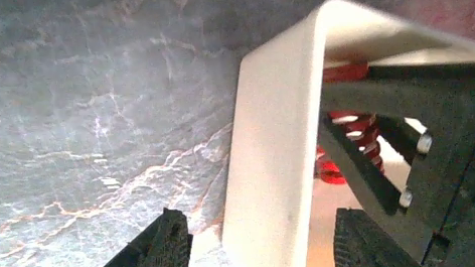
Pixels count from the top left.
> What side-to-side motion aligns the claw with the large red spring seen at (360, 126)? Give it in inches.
1.4 inches right
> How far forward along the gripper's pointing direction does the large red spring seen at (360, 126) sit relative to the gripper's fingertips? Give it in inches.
Approx. 2.4 inches
